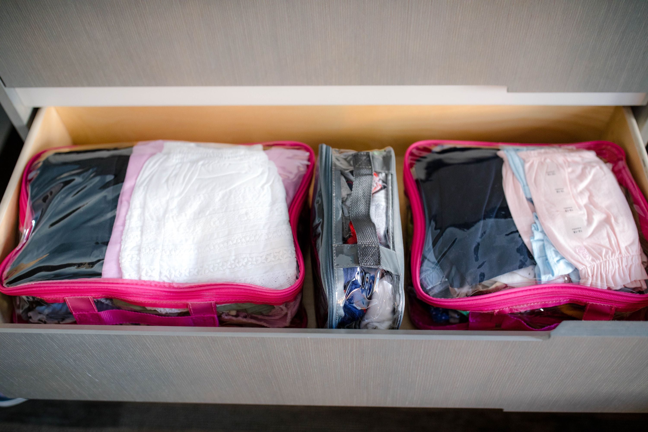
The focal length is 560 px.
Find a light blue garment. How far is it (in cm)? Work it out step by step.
Position in the image: (538, 236)
Edges: (509, 147), (556, 276)
Size in the image = √((556 − 509)² + (276 − 147)²) = 137 px
Actual size ≈ 14.9 cm
Distance = focal length × actual size ÷ size in the image = 560 × 14.9 ÷ 137 = 60.9 cm
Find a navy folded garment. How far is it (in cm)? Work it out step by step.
Position in the image: (466, 220)
Edges: (456, 148), (475, 283)
Size in the image = √((475 − 456)² + (283 − 148)²) = 136 px
Actual size ≈ 15.5 cm
Distance = focal length × actual size ÷ size in the image = 560 × 15.5 ÷ 136 = 63.8 cm
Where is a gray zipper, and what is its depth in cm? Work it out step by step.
Position in the image: (328, 230)
Edges: (324, 145), (331, 327)
Size in the image = √((331 − 324)² + (327 − 145)²) = 182 px
Actual size ≈ 19.8 cm
Distance = focal length × actual size ÷ size in the image = 560 × 19.8 ÷ 182 = 60.9 cm
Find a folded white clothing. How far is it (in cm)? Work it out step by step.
Position in the image: (208, 219)
Edges: (128, 211), (290, 228)
Size in the image = √((290 − 128)² + (228 − 211)²) = 163 px
Actual size ≈ 18.3 cm
Distance = focal length × actual size ÷ size in the image = 560 × 18.3 ÷ 163 = 62.9 cm
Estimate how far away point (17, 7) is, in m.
0.59
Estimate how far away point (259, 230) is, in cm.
61.8
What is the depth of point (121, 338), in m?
0.54
